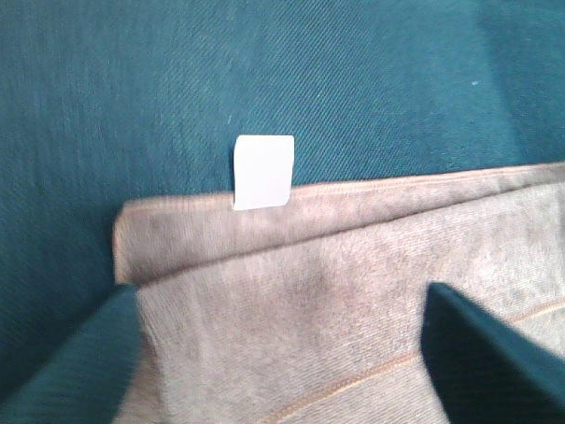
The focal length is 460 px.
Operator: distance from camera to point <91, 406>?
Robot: 93 mm
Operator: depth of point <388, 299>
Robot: 226 mm
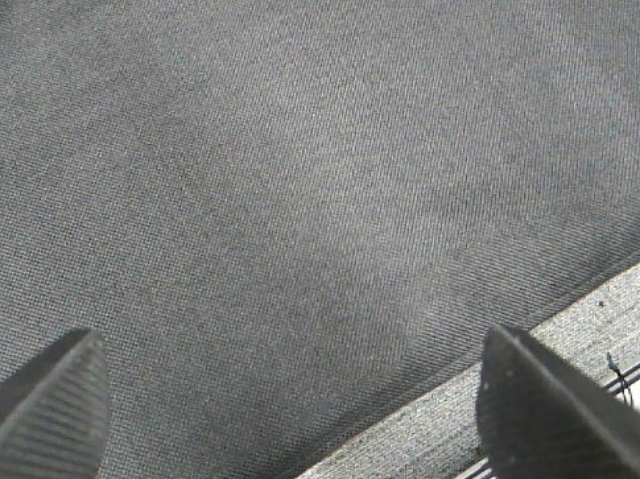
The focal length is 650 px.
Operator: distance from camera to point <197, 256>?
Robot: 330 mm
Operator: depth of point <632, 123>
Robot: 364 mm
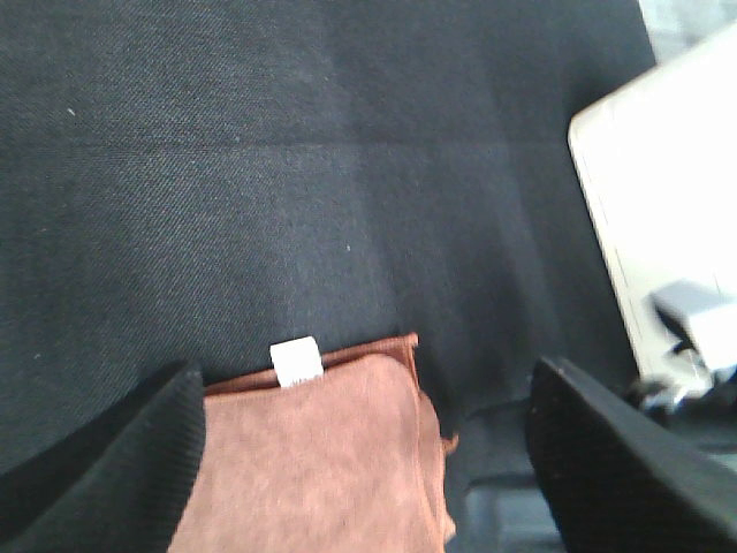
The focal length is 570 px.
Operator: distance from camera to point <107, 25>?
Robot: 315 mm
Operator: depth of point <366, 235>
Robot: 383 mm
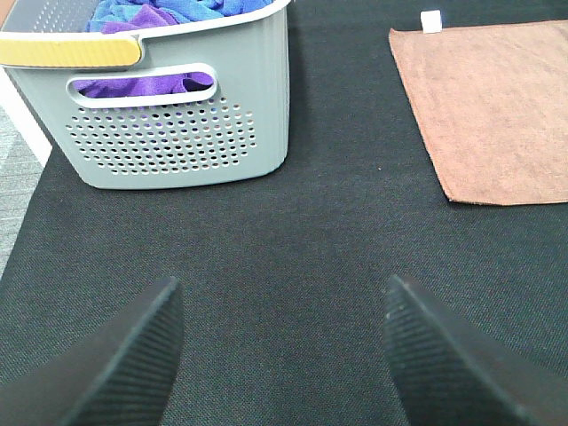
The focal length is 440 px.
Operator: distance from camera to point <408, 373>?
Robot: 105 mm
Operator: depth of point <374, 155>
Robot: 485 mm
